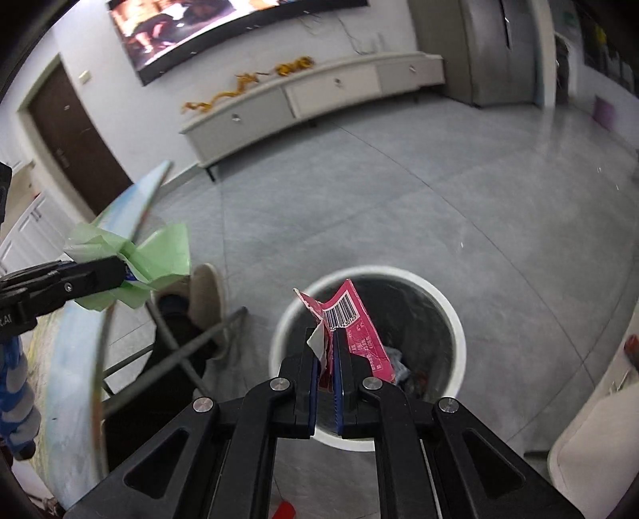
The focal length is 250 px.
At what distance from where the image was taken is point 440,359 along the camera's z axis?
29.4cm

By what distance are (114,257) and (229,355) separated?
0.596 meters

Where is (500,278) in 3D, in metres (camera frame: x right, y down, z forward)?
(0.464, 0.017, 0.533)

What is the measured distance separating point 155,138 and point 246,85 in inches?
28.11

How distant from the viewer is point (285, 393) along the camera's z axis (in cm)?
7.0

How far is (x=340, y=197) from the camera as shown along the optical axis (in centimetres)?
89.3

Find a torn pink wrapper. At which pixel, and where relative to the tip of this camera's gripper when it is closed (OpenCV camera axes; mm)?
(356, 327), offset (15, -7, -2)

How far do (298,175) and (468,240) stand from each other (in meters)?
0.787

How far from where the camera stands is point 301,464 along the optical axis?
0.412m

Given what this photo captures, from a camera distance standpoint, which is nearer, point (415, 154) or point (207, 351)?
point (207, 351)

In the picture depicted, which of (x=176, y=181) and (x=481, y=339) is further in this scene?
(x=176, y=181)

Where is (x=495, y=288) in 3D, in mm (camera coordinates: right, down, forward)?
(437, 42, 523)

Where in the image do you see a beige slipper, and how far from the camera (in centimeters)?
(208,296), 57.9 centimeters

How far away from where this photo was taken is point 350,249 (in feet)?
2.387

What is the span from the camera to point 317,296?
1.143 feet

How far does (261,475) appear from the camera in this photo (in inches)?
1.62

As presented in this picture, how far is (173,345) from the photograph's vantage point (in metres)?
0.351

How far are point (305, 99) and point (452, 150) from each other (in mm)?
870

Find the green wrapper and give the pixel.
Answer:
[160,256]

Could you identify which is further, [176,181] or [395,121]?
[176,181]

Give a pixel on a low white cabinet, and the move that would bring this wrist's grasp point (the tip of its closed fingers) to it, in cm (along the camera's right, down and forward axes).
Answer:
[320,96], offset (-2.9, -108.1, 106.3)
